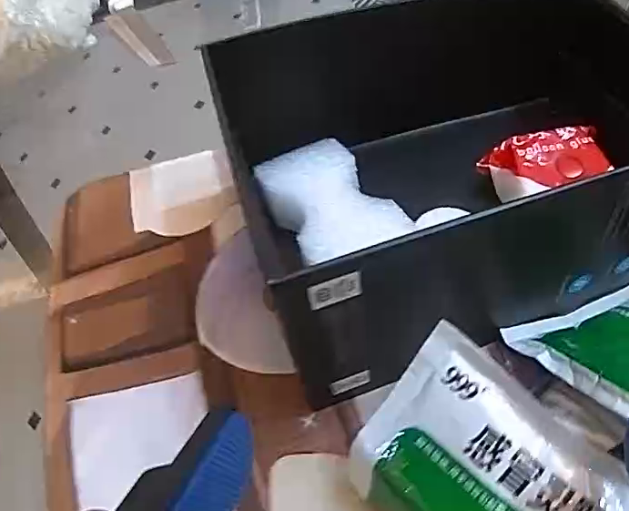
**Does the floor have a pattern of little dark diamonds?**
Yes, it does.

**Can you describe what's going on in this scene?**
An open black box sits on a brown wooden surface, holding some white foam-like material and a small red and white packet. Green and white packets with Chinese writing lie in front of it, and a blue and black object pokes in near the bottom. Behind, there's a pale floor dotted with small dark diamonds.

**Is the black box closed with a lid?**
No, the black box is open at the top.

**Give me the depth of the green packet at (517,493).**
about 118 mm

